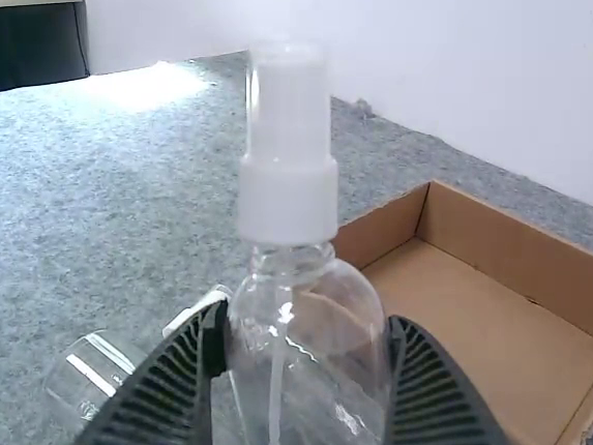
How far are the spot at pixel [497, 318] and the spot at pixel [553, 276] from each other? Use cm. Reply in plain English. The direct distance between the spot at pixel [497, 318] and the spot at pixel [553, 276] works out to 4.4 centimeters.
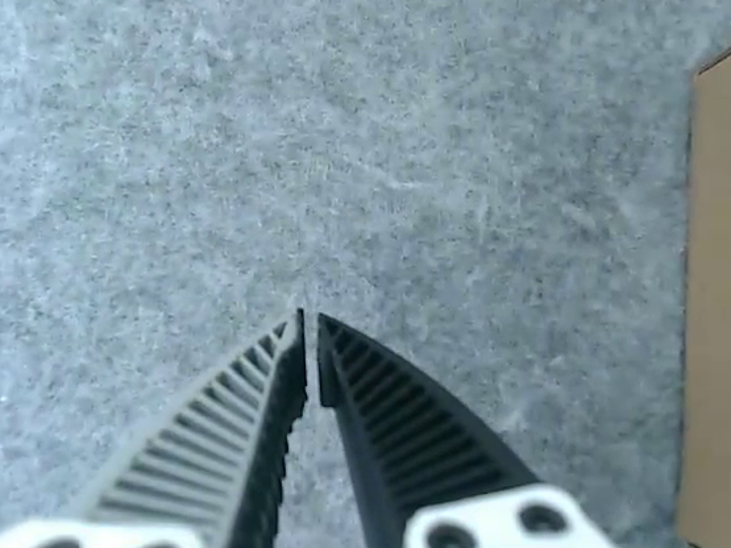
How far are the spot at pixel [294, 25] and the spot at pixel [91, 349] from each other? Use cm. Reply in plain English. The direct distance between the spot at pixel [294, 25] and the spot at pixel [91, 349] works out to 11.1 centimeters.
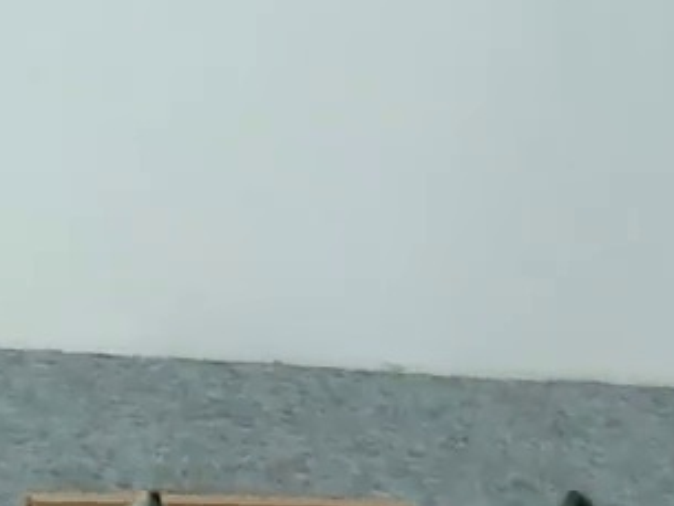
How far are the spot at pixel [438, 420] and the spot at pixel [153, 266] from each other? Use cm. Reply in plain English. The direct distance between the spot at pixel [438, 420] and the spot at pixel [153, 266] works out to 17.8 centimeters.
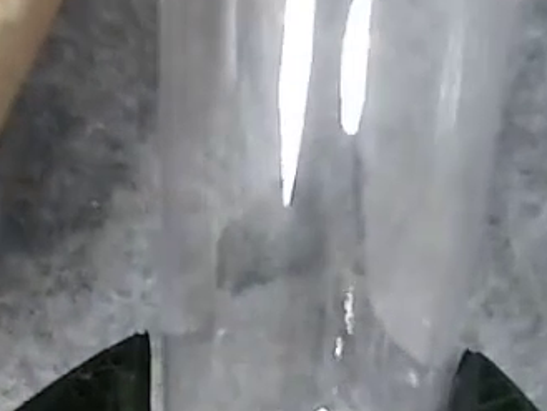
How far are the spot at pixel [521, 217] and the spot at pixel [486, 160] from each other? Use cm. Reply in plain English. The direct distance between the spot at pixel [521, 217] and the spot at pixel [486, 160] works out to 1.4 centimeters.
